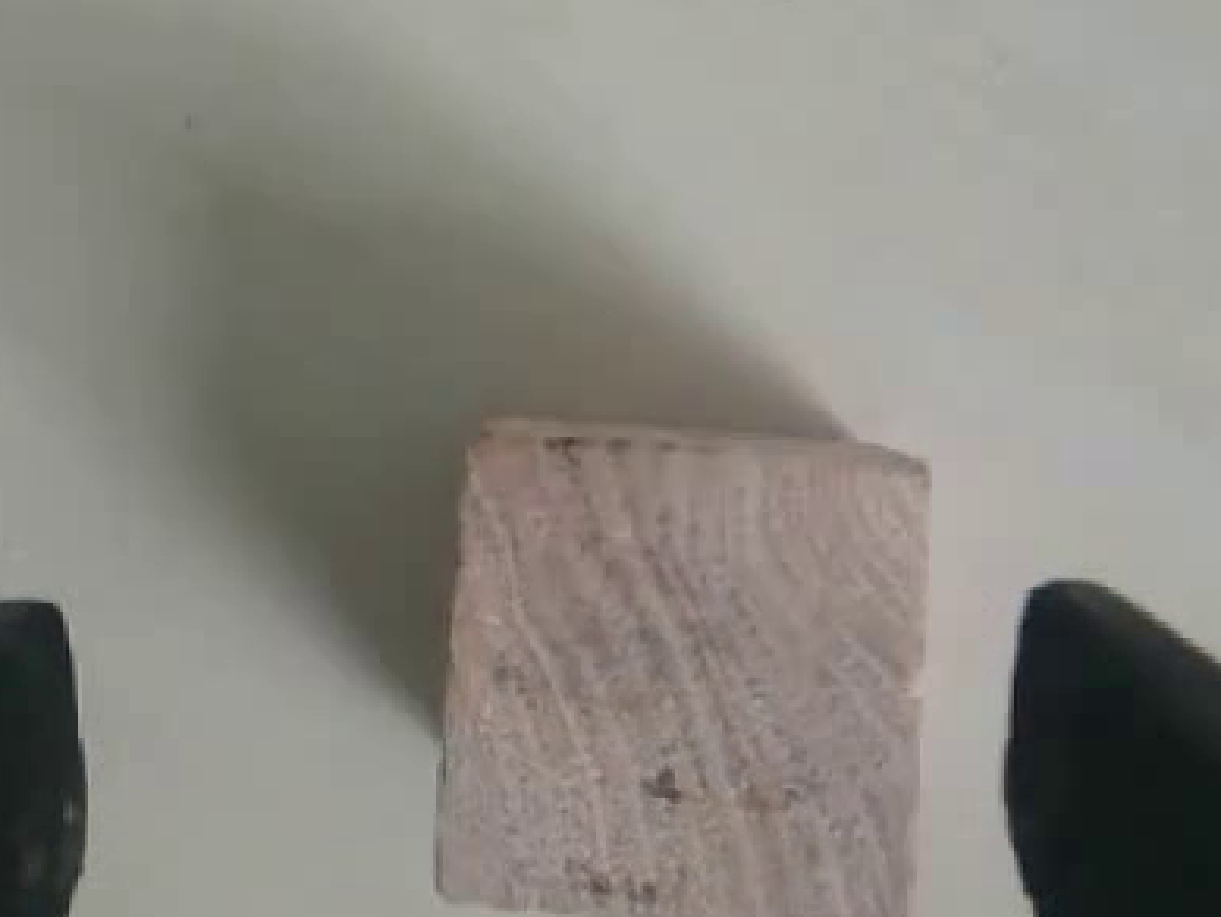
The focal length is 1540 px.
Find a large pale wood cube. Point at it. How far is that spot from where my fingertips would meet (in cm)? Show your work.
Where the fingertips would meet: at (543, 713), depth ≈ 12.0 cm
Large pale wood cube: at (688, 610), depth ≈ 16.3 cm
Ahead = object depth - fingertip depth = 16.3 - 12.0 = 4.3 cm
Right of the fingertips ≈ 1.6 cm
Down from the fingertips ≈ 0.1 cm
Total distance = sqrt(ahead^2 + right^2 + down^2) = sqrt(4.3^2 + 1.6^2 + 0.1^2) = 4.6 cm
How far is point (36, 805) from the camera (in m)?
0.110
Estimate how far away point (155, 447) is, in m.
0.227
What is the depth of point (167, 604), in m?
0.225
